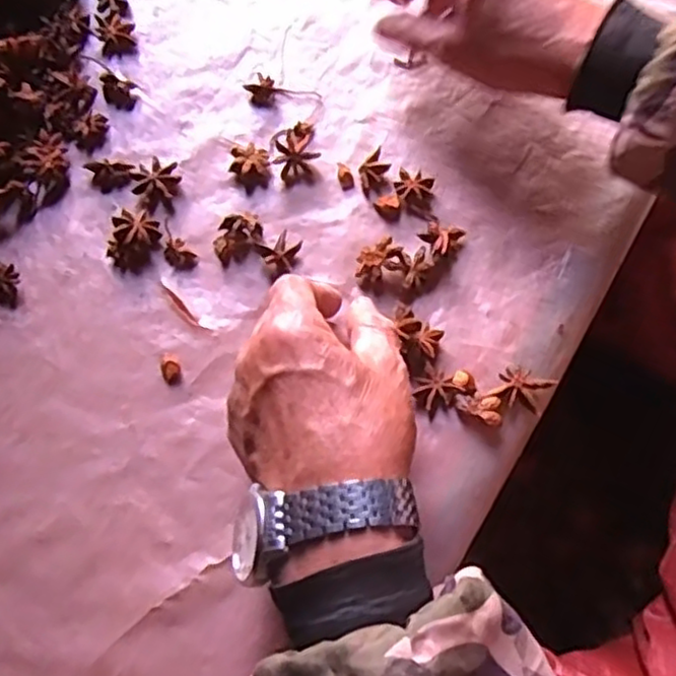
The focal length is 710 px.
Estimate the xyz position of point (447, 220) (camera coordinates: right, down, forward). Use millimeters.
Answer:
(65, -70, 422)

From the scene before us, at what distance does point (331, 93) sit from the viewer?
0.457m

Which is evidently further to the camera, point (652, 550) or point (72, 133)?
point (652, 550)

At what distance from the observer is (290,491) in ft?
0.947

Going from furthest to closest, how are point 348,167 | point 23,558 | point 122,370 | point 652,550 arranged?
point 652,550, point 348,167, point 122,370, point 23,558

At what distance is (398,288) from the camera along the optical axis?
0.403 metres

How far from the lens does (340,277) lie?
0.407m

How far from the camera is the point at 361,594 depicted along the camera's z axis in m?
0.265

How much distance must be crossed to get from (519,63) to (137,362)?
25.7 cm

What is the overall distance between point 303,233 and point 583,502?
320 millimetres

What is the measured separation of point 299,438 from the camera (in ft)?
0.959

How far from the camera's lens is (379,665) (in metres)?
0.235

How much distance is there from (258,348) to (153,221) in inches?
5.65

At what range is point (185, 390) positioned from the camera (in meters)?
0.383

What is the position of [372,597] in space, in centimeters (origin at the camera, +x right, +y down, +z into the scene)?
(1.3, 9.5, 26.4)

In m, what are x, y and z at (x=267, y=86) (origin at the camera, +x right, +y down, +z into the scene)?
(-0.045, -0.160, 0.450)

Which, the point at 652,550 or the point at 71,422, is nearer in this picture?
the point at 71,422

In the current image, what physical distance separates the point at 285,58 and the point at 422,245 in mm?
168

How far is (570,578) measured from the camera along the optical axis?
558 mm

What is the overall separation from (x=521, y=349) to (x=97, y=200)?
0.265 meters

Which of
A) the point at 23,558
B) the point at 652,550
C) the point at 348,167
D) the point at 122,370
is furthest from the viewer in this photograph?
the point at 652,550

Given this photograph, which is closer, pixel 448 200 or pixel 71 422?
pixel 71 422

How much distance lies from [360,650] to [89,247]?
0.282m
